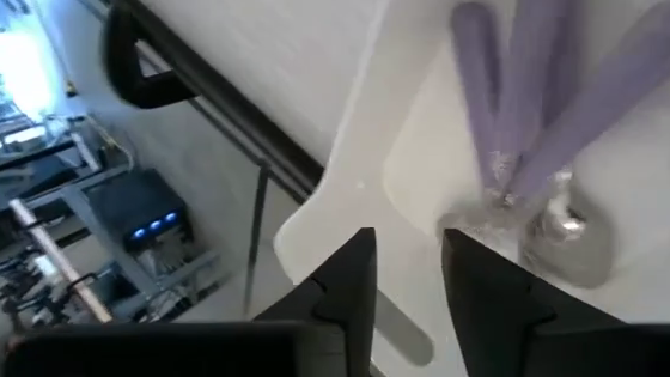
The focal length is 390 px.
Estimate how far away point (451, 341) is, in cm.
21.4
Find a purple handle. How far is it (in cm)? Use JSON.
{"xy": [474, 38], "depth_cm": 15.9}
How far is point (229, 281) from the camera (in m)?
2.972
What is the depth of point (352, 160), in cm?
18.7
